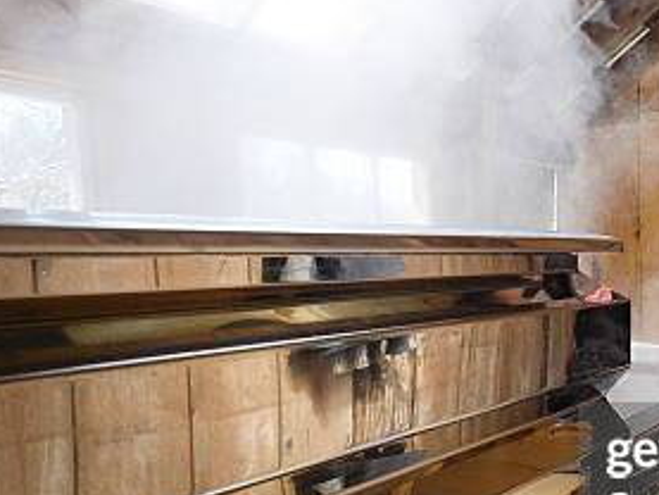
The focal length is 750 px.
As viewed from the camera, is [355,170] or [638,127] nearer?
[355,170]

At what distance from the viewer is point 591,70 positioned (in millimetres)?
3760

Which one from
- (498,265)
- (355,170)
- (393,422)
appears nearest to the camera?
(393,422)

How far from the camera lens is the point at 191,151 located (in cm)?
270

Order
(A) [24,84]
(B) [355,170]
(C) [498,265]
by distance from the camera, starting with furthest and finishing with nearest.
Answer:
1. (B) [355,170]
2. (A) [24,84]
3. (C) [498,265]

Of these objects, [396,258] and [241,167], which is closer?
[396,258]

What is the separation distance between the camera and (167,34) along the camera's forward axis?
2558 millimetres

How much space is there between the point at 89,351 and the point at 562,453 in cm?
69

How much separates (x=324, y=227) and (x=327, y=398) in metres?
0.18

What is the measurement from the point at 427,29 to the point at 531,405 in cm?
239

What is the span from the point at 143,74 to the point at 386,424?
2.05 meters

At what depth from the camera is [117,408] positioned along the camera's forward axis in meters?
0.55

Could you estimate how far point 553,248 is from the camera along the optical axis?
1069mm

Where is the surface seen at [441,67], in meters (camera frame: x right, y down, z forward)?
(0.49, -0.76, 3.24)

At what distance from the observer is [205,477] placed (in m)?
0.59

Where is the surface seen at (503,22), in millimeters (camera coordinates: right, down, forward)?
(769, -976, 3284)

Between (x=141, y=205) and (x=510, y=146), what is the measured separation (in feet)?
5.99

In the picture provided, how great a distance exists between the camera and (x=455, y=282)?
89 centimetres

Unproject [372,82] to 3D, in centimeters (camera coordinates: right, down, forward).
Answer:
(19, -65, 307)

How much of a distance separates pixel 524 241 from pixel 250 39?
1964 millimetres

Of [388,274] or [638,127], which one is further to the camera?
[638,127]

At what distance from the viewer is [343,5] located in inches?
114

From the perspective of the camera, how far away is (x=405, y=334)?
762mm
